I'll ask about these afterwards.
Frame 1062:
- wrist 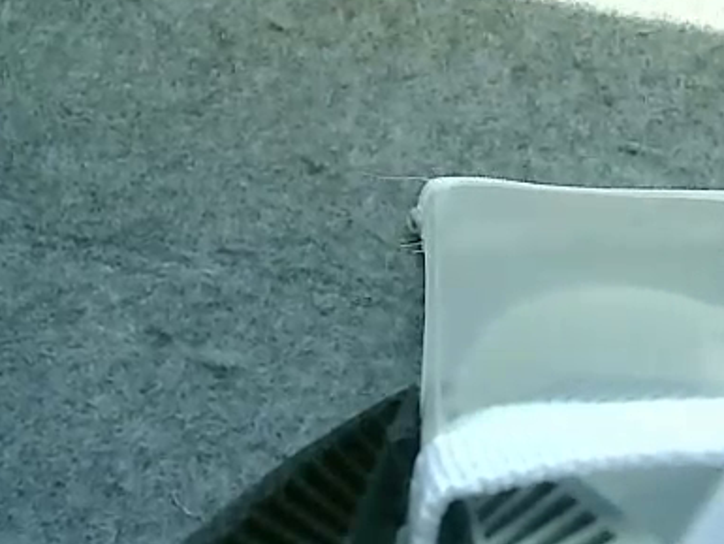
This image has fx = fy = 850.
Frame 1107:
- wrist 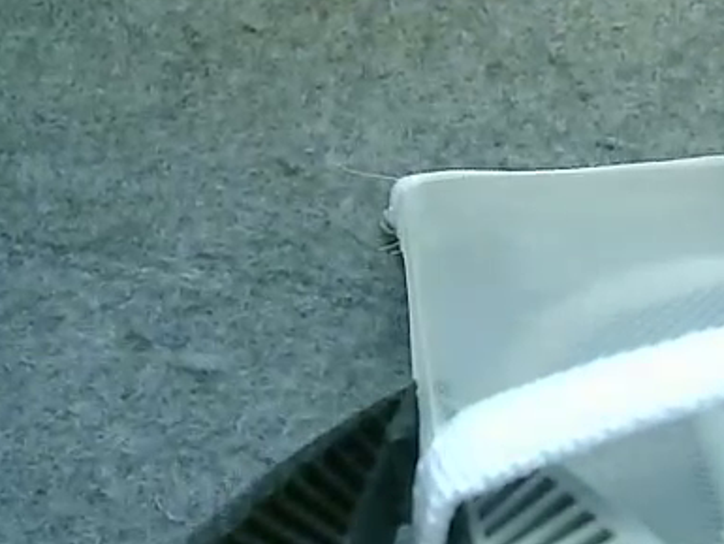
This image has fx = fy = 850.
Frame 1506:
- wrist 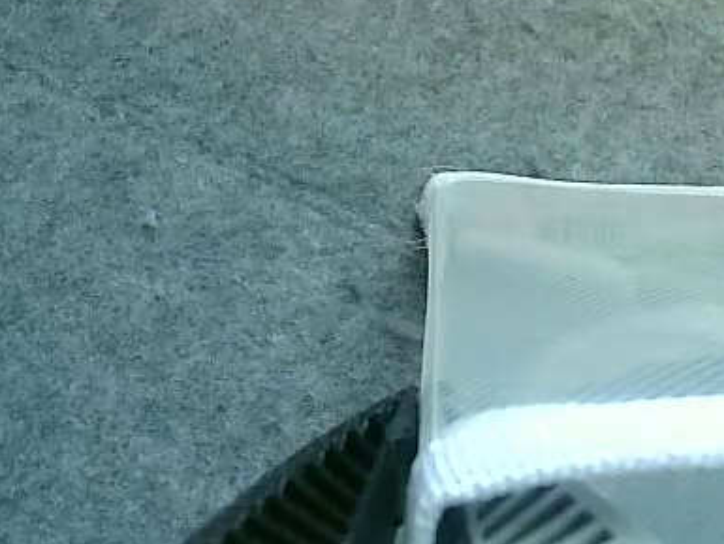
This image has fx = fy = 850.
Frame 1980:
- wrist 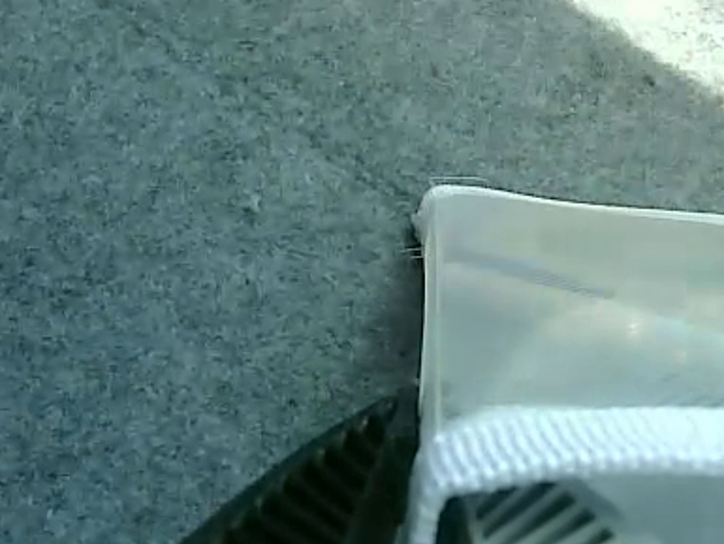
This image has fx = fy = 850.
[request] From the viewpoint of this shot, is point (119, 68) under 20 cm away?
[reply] no
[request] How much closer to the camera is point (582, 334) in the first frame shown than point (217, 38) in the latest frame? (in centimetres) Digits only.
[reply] 6
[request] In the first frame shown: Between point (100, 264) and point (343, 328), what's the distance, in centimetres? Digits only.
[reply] 8
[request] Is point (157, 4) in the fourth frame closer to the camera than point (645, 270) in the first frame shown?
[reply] no
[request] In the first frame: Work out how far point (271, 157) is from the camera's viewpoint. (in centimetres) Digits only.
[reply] 29
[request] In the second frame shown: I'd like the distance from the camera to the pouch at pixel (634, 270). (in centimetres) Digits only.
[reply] 26
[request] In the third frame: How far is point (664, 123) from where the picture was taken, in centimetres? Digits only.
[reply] 30
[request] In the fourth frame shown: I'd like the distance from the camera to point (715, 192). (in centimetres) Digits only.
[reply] 30
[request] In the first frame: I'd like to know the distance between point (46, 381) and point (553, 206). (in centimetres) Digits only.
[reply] 17
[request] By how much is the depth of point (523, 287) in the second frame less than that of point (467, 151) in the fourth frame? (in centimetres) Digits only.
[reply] 4
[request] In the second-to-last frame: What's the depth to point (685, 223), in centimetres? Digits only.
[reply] 27
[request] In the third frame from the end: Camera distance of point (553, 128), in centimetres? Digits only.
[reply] 29
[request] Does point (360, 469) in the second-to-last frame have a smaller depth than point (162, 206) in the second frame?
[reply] yes
